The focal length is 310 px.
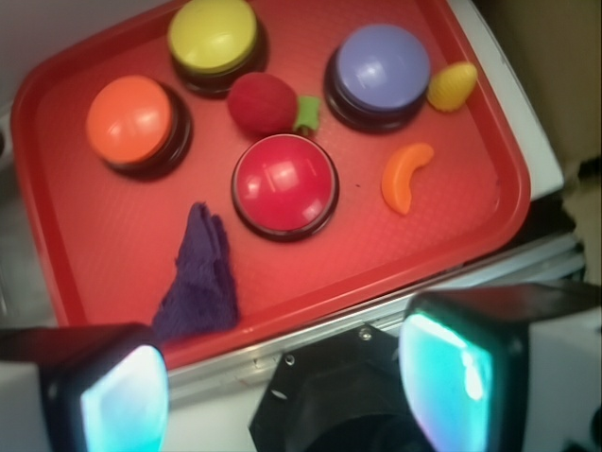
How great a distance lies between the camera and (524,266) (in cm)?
24.4

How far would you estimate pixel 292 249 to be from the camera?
25.8 cm

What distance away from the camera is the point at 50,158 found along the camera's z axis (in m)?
0.263

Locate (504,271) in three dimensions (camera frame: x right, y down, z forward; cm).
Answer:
(16.0, 3.6, 24.3)

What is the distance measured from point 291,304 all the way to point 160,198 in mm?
143

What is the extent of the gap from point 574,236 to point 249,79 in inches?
11.32

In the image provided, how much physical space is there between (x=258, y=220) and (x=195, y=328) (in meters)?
0.100

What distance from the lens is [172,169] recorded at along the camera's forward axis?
26.1cm

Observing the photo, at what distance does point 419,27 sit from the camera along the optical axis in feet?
0.908

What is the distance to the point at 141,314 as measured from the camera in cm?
25.2

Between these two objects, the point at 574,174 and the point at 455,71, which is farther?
the point at 574,174

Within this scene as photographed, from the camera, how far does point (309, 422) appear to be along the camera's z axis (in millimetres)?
186

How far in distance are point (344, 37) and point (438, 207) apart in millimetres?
171

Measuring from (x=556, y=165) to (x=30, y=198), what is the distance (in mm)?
471

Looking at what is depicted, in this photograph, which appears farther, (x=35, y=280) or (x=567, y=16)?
(x=35, y=280)

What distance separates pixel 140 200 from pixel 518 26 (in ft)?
1.207

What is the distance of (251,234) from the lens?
25.9cm

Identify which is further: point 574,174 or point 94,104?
point 574,174

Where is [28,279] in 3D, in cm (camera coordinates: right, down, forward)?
(-24.9, 4.9, 25.6)

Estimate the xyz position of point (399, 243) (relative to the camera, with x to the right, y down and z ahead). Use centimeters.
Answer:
(8.1, 1.4, 25.9)

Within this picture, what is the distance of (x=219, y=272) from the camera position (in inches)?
9.04
